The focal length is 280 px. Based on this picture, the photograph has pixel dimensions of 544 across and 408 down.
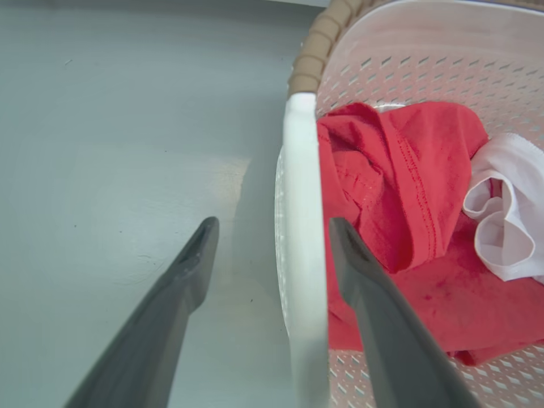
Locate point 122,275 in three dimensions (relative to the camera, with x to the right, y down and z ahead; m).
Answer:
(-0.115, 0.055, 0.209)

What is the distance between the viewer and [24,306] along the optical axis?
193 millimetres

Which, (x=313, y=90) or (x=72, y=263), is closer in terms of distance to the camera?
(x=313, y=90)

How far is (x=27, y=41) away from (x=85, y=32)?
44 millimetres

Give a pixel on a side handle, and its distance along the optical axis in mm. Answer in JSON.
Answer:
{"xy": [319, 43], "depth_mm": 85}

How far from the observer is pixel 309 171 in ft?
0.23

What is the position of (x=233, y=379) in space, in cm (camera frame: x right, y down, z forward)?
(-3.2, 14.6, 21.9)

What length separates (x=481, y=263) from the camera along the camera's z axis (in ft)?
0.61

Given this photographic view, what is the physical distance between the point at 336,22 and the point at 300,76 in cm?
2.3

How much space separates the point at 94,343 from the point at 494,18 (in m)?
0.31

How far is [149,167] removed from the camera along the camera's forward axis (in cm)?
22.0

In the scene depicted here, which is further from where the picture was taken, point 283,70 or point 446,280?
point 283,70

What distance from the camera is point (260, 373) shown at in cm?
22.4

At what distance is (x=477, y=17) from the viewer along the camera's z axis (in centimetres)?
12.2

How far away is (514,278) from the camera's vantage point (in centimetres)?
18.0

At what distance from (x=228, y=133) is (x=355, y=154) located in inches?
4.47

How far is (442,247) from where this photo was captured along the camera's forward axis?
171mm

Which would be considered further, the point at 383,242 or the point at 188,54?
the point at 188,54
